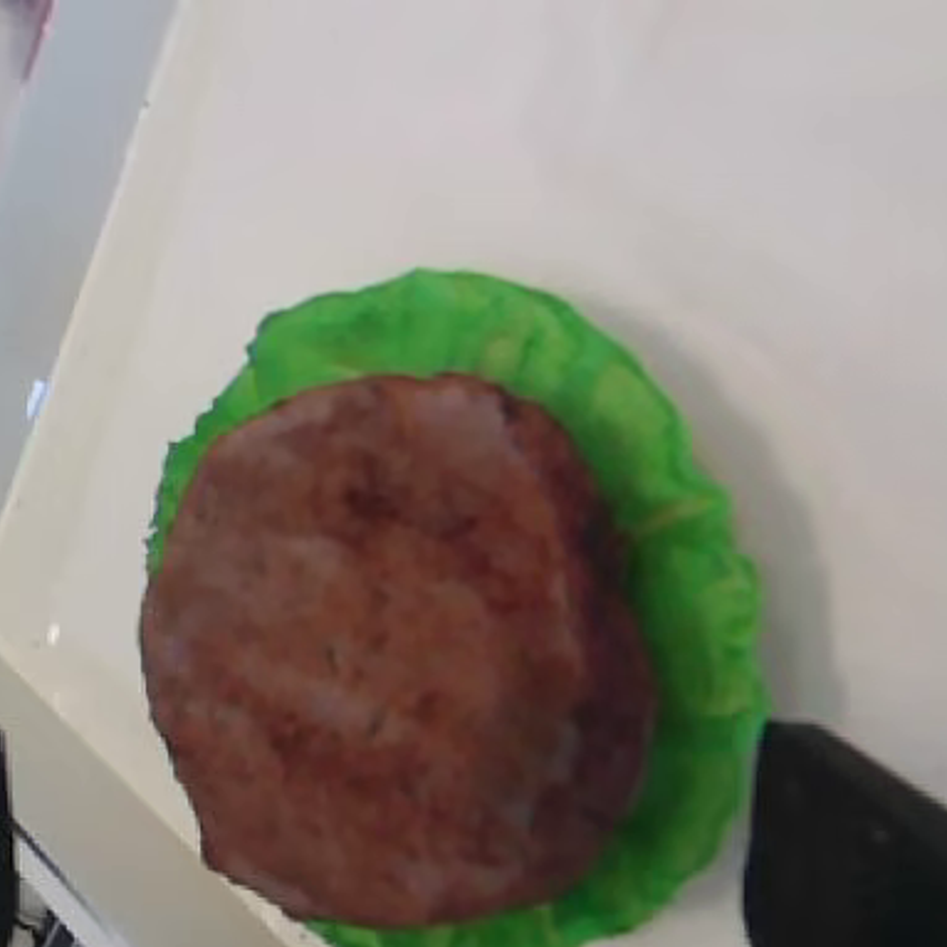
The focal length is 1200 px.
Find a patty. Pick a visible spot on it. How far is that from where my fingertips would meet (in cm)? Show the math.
Where the fingertips would meet: at (378, 801), depth ≈ 12.2 cm
Patty: at (401, 686), depth ≈ 17.3 cm
Forward = object depth − fingertip depth = 17.3 − 12.2 = 5.1 cm
Right of the fingertips ≈ 0.3 cm
Down from the fingertips ≈ -0.6 cm
Total distance = √(forward² + right² + down²) = √(5.1² + 0.3² + (-0.6)²) = 5.1 cm
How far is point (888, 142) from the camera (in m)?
0.180
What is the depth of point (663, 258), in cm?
20.0
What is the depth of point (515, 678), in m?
0.166
